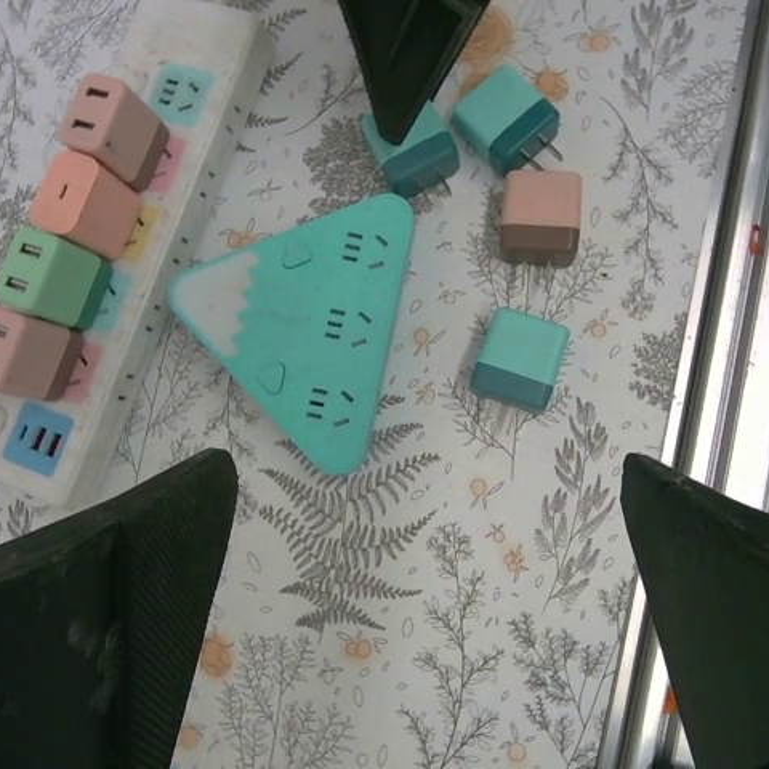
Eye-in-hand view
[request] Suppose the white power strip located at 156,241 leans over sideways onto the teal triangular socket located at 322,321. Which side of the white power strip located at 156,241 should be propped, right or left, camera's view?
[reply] right
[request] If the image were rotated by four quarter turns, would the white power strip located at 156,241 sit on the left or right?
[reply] left
